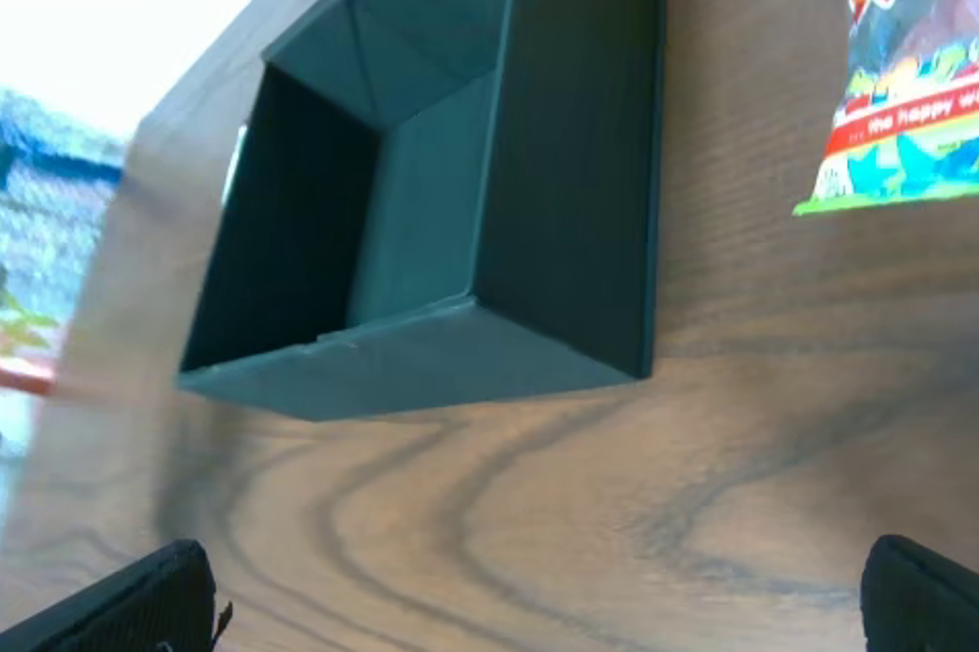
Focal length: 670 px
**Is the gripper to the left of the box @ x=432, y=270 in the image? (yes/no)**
no

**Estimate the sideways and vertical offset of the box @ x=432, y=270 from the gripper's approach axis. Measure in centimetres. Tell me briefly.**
Move the gripper 4.8 centimetres left and 3.0 centimetres down.

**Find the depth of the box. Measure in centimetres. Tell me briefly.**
Maybe 32.4 centimetres.

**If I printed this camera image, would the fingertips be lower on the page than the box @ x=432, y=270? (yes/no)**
Yes.

